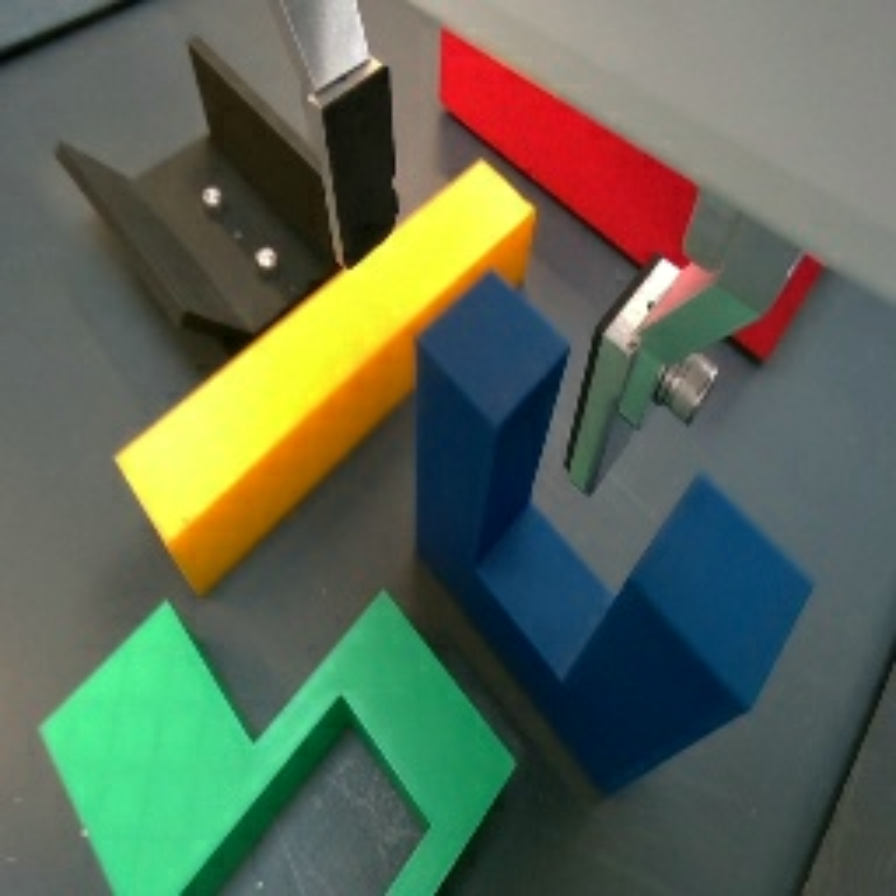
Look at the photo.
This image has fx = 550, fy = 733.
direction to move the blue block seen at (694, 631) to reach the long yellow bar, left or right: left
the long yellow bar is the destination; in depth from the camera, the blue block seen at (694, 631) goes farther
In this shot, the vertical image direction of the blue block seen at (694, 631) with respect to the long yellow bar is down.
